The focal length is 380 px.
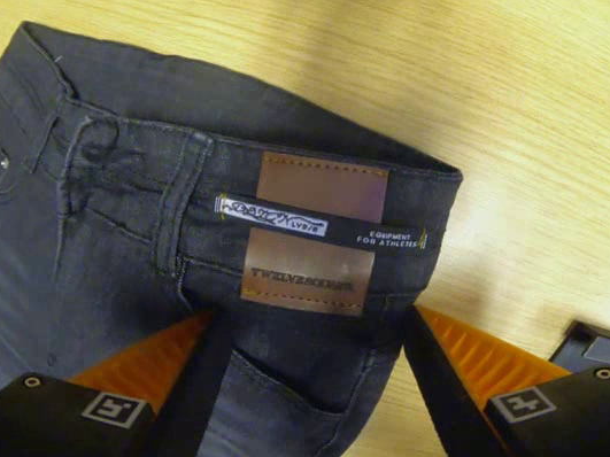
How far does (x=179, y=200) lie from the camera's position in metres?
0.16

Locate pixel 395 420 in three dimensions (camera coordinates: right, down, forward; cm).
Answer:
(4.8, 12.2, 17.1)

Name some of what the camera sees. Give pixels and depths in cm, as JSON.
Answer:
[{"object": "waist", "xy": [214, 165], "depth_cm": 15.5}, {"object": "table", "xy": [488, 74], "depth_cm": 14.2}, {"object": "jeans", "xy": [109, 246], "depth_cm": 17.3}]

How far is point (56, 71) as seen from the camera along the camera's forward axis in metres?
0.17

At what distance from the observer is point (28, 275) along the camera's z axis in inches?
7.38

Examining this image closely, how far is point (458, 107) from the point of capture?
14.7 centimetres

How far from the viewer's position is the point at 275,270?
0.509 feet

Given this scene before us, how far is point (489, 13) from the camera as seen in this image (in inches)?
5.37

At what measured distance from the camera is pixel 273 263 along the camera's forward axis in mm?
155

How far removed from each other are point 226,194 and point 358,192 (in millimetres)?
56

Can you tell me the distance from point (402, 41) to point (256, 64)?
0.236ft

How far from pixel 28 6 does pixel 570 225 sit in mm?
403

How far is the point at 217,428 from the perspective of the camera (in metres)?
0.17

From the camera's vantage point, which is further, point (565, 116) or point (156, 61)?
point (156, 61)

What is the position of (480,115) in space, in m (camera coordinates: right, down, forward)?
(0.081, -0.055, 0.145)

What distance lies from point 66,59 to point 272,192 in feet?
0.56
